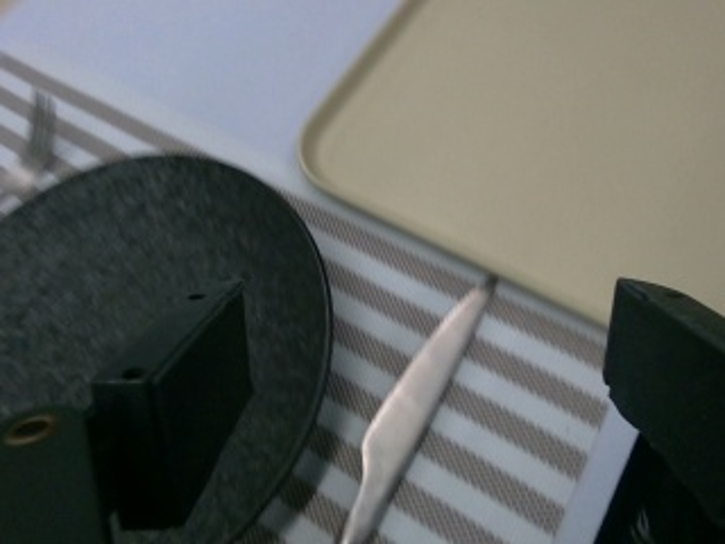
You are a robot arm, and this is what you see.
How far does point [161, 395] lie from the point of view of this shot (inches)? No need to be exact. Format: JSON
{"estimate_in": 3}
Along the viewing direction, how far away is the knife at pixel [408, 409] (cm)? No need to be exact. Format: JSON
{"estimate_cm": 21}
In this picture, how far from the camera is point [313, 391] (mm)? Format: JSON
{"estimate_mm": 206}
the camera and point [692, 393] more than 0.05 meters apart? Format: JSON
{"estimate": true}
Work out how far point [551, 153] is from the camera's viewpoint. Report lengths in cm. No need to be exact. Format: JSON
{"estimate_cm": 25}
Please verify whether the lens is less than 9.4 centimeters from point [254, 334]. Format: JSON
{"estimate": false}
